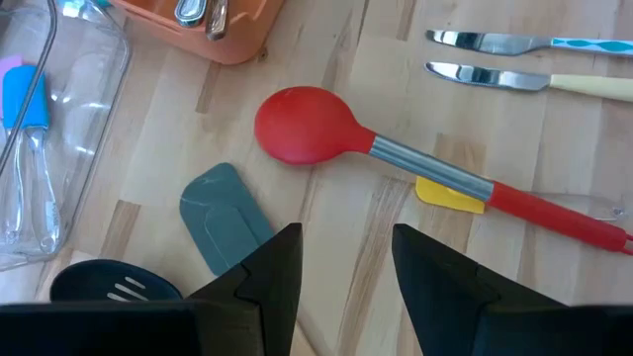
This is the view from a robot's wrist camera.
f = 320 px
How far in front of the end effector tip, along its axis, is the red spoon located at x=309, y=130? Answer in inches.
about 6.0 in

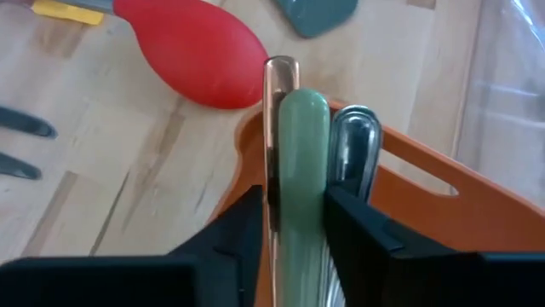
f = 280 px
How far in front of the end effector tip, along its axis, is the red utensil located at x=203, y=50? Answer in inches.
about 3.8 in

